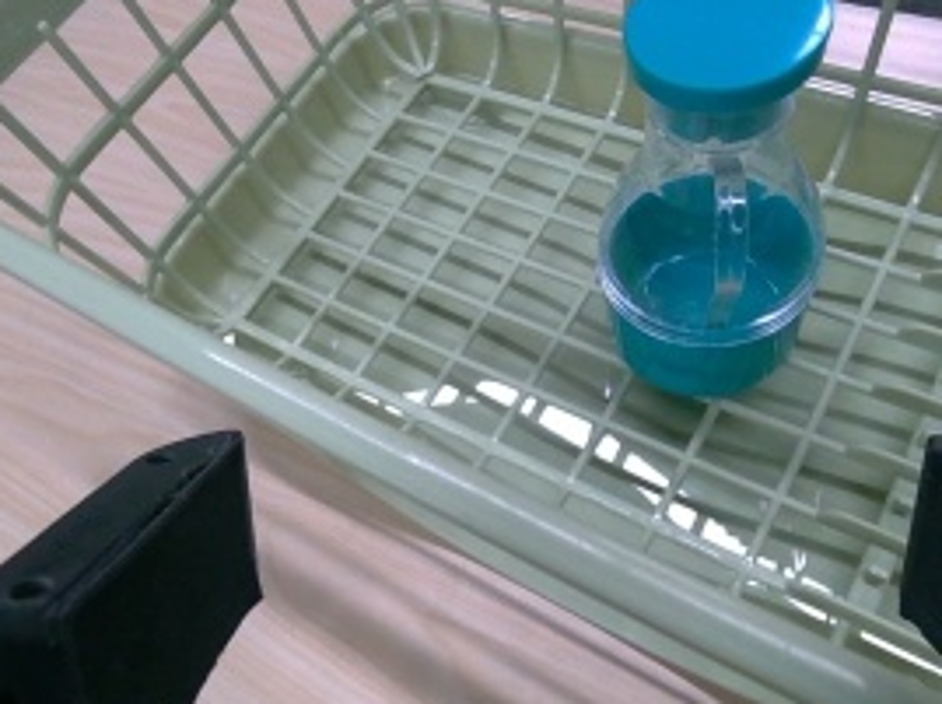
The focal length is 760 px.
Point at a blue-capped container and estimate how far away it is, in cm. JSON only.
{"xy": [712, 229], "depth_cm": 18.6}
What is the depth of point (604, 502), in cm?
25.1
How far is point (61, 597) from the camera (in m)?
0.061
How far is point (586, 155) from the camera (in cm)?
30.5
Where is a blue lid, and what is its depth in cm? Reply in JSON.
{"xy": [723, 47], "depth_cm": 15.5}
